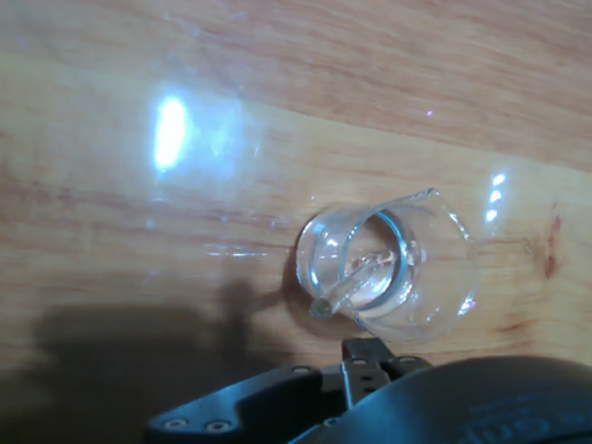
The range from the camera to point 184,220 is 39.9 centimetres.
The distance between the lens and point 308,269 is 40.4 centimetres.
Looking at point 418,33 and point 0,418, what sits nearer the lens is point 0,418.
Point 12,104 sits 36.8 centimetres from the camera.
The distance of point 12,104 from point 268,117 is about 17.6 centimetres.
In camera coordinates, point 16,294 has a depth of 36.9 centimetres.
From the viewpoint of this photo, point 268,117 is 41.5 centimetres away.
